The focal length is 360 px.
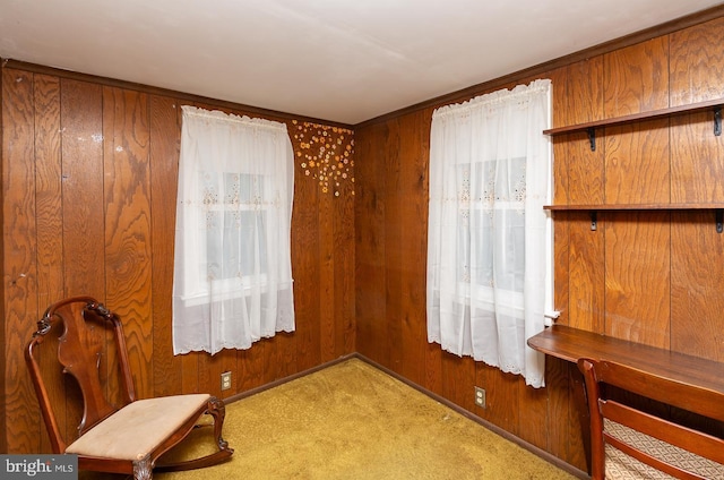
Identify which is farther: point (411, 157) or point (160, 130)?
point (411, 157)

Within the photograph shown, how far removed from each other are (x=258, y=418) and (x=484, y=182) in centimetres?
230

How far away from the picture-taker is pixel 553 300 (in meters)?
2.08

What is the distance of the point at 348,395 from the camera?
9.53 feet

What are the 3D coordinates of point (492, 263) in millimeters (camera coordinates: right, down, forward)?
(847, 150, 2307)

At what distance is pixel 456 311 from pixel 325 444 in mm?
1239

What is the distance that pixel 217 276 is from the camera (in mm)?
2635

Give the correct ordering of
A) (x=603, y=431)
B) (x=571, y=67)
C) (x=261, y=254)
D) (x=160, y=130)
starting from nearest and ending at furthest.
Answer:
(x=603, y=431) < (x=571, y=67) < (x=160, y=130) < (x=261, y=254)

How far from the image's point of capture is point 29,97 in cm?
201

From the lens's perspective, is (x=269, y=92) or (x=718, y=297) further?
(x=269, y=92)

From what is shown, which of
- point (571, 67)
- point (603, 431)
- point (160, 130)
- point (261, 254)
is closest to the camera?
point (603, 431)

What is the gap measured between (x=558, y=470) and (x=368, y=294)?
1.93 metres

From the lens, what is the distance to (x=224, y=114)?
2.65 m

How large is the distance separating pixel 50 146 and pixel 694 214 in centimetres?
338

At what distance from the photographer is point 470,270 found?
243cm

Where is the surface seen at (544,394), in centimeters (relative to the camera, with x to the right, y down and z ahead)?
(110, 93, 214)

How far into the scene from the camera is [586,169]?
193 centimetres

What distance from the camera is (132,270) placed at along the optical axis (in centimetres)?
237

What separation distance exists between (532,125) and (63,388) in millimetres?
3196

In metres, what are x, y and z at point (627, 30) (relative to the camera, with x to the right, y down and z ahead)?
(1.26, -1.00, 1.69)

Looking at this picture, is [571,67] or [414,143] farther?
[414,143]

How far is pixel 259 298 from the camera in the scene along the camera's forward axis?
283 cm

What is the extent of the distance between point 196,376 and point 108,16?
2282mm
